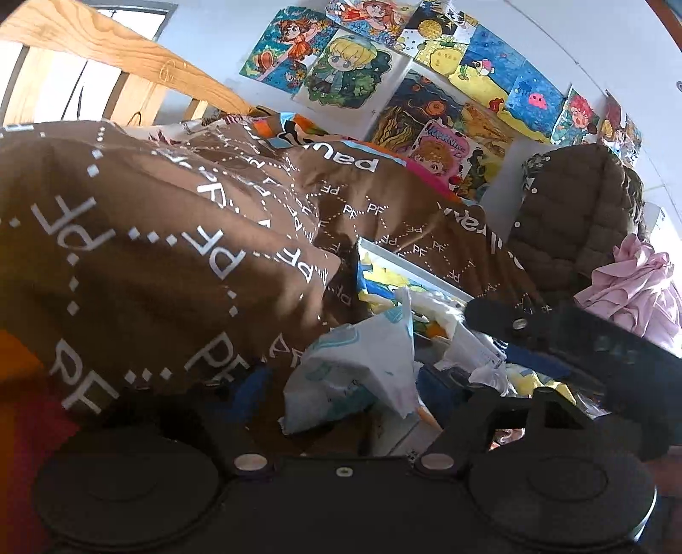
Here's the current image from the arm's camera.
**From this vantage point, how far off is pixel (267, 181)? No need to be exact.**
approximately 374 mm

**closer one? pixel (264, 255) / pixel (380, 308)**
pixel (264, 255)

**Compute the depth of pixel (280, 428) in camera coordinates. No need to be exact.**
approximately 146 mm

